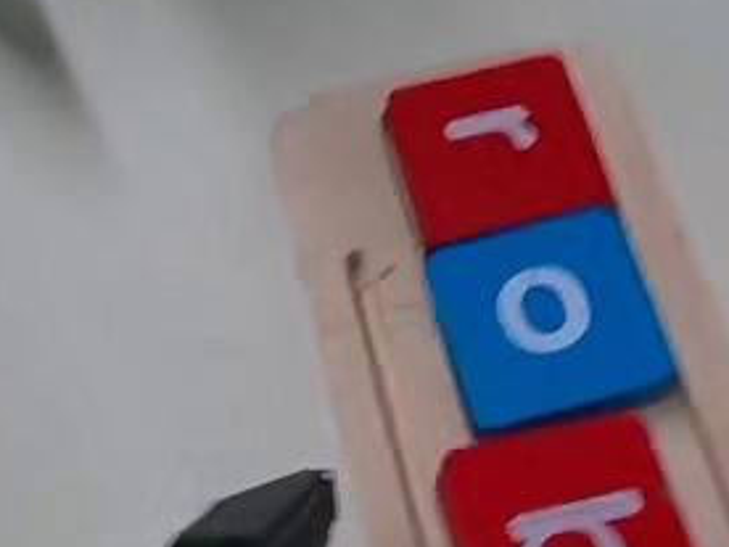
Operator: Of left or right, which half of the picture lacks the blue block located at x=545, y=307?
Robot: Left.
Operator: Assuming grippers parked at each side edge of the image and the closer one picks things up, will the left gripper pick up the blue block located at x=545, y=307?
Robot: No.
